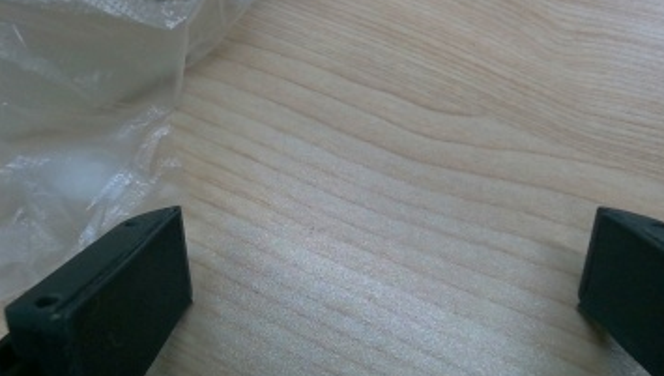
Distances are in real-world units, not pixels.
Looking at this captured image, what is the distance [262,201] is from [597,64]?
0.11m

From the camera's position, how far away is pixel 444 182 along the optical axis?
11.1cm

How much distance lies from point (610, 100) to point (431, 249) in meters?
0.08

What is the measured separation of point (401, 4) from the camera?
0.464 ft

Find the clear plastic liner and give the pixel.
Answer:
[53, 111]

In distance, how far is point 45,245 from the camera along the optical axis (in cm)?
9.8

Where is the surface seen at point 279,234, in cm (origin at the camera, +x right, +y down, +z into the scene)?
(-1.3, 1.2, 10.6)

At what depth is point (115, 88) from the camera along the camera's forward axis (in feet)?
0.30

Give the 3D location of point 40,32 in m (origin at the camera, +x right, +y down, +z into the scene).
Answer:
(-0.055, -0.029, 0.078)

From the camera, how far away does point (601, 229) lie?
77mm

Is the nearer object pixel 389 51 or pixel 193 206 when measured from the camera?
pixel 193 206

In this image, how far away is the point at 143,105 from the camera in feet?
0.32

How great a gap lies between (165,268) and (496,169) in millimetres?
87

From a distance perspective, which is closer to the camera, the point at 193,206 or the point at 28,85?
the point at 28,85

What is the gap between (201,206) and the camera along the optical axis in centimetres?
11.1

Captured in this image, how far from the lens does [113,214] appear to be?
0.10 meters

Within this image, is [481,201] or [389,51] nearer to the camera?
[481,201]

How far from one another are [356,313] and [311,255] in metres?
0.02
